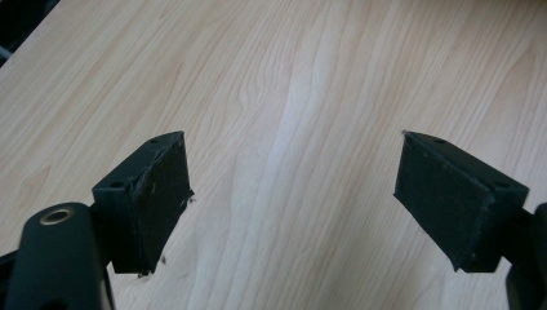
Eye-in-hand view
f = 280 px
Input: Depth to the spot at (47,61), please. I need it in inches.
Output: 12.6 inches
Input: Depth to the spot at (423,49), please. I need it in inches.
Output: 7.8 inches
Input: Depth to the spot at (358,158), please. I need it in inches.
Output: 7.1 inches
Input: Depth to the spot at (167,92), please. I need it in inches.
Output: 9.8 inches
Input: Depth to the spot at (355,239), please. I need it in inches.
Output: 6.4 inches
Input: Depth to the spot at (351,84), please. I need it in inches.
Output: 8.0 inches
